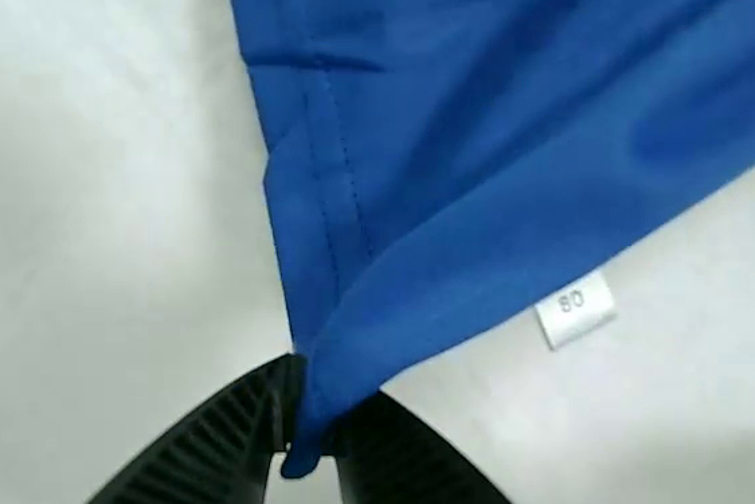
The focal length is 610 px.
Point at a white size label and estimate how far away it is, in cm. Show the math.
Position in the image: (576, 307)
Endpoints: (542, 328), (610, 290)
Size in the image = √((610 - 542)² + (328 - 290)²) = 78 px
True size ≈ 2.1 cm
Depth = focal length × true size / size in the image = 610 × 2.1 / 78 = 16.4 cm
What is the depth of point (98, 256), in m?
0.20
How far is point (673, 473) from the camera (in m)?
0.18
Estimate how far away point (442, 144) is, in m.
0.16
